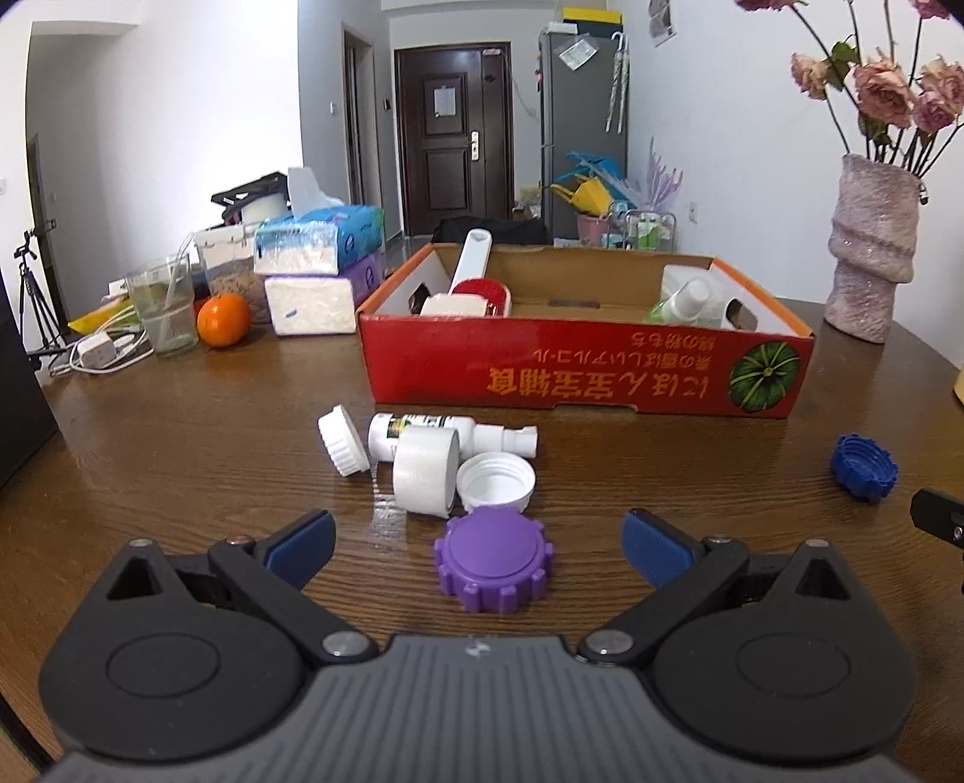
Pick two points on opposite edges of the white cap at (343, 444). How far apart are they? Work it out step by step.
Real size ≈ 3.7 cm
Endpoints: (329, 413), (356, 472)
Size in the image = √((356 − 329)² + (472 − 413)²) = 65 px
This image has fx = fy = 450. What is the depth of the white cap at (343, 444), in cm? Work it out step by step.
Depth = focal length × real size / size in the image = 450 × 3.7 / 65 = 25.6 cm
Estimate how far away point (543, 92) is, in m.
2.369
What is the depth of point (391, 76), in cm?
361.7
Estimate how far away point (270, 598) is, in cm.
6.9
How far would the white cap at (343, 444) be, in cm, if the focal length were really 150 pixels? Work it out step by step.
Depth = focal length × real size / size in the image = 150 × 3.7 / 65 = 8.5 cm
